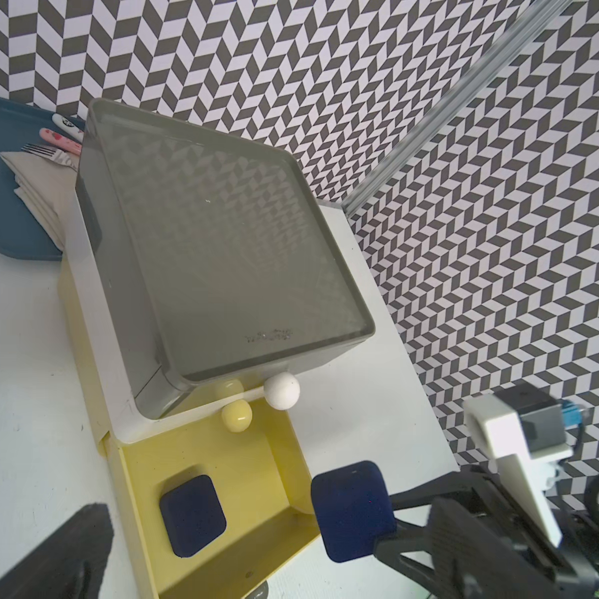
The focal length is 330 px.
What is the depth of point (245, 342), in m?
0.228
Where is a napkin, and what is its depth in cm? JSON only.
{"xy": [46, 179], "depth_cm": 39.3}
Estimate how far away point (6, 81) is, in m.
0.400
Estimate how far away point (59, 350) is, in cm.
35.4
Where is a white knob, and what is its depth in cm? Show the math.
Pixel: (282, 388)
Opposite edges: (265, 400), (299, 383)
Size in pixels = √((299 − 265)² + (400 − 383)²) = 38 px
Real size ≈ 3.0 cm
Distance = focal length × real size / size in pixels = 330 × 3.0 / 38 = 26.1 cm
